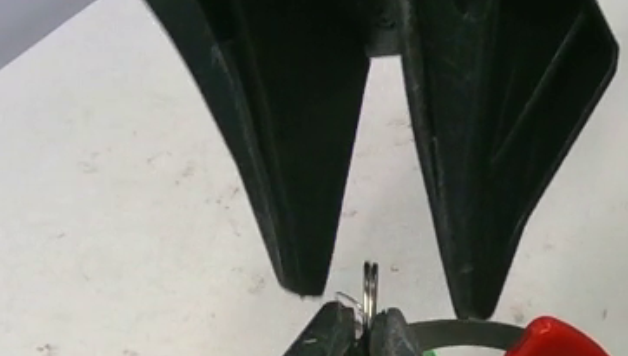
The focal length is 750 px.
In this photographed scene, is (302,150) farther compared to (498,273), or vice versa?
(302,150)

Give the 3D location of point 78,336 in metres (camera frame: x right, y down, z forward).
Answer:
(-0.136, 0.093, 0.448)

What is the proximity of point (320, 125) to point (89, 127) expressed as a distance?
19.33 inches

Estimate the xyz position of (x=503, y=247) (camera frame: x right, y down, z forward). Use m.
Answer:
(0.046, 0.017, 0.178)

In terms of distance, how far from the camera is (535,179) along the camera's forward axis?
0.19 metres

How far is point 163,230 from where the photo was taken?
513 mm

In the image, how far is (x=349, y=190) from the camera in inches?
19.57

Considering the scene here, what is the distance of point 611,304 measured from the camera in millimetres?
363

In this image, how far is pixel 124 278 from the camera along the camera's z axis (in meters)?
0.48

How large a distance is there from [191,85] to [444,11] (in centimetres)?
55.1

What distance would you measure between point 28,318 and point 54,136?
9.27 inches

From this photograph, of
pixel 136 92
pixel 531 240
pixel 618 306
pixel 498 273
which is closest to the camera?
pixel 498 273

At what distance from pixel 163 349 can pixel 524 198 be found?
28.6 cm

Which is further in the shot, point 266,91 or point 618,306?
point 618,306

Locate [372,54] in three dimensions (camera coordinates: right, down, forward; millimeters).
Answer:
(19, -37, 234)

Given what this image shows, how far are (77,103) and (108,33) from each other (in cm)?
14.9

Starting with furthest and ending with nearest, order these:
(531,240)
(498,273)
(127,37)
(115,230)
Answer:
(127,37), (115,230), (531,240), (498,273)

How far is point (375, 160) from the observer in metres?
0.52

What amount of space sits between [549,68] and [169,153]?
0.45 m

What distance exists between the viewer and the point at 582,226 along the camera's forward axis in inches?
16.35

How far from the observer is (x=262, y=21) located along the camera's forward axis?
194 mm

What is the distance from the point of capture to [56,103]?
723 millimetres

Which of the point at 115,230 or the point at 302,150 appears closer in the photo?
the point at 302,150
